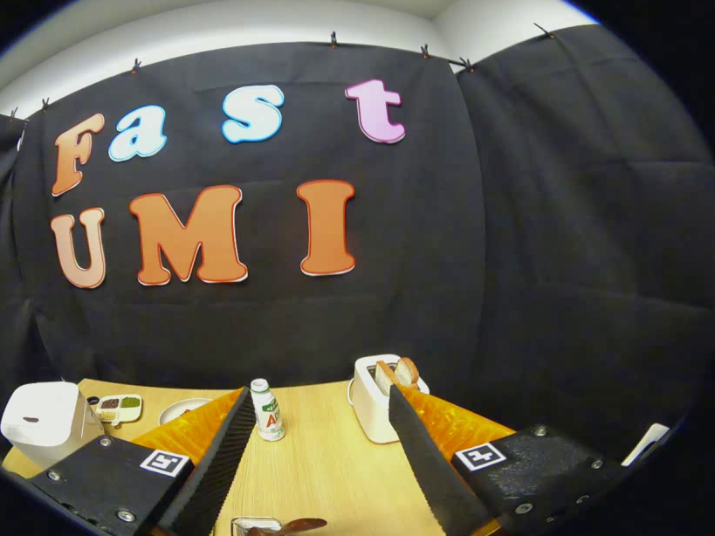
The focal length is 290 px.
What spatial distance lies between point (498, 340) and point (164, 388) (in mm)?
1124

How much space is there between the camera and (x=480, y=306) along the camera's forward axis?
96.5 centimetres

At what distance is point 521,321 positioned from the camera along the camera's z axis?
29.57 inches

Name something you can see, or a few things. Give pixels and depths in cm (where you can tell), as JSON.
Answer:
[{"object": "brown wooden spoon", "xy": [289, 528]}, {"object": "small bottle", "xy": [265, 410], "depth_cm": 47.8}, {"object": "cooker", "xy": [38, 423]}, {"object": "plate", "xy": [182, 408]}, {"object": "table", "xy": [322, 470], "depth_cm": 40.8}, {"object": "white toaster", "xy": [373, 400], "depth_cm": 48.4}]

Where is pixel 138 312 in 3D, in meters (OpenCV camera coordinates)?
(-0.684, 0.162, 0.671)

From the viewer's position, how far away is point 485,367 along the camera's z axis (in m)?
0.87

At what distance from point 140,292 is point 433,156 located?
1070mm

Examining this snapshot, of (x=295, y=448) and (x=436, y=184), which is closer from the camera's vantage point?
(x=295, y=448)

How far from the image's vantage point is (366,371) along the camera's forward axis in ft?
1.88

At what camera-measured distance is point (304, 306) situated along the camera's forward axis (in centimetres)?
81.2

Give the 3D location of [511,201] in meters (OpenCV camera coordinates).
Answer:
(0.504, -0.239, 0.780)

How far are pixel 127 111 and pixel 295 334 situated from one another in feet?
3.42

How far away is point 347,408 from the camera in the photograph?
0.64 m

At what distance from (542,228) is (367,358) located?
0.64 meters

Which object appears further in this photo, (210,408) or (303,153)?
(303,153)

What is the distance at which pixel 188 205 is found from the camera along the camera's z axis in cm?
66.7

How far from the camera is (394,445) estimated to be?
47.9 cm

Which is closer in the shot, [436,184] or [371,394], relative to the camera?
[371,394]
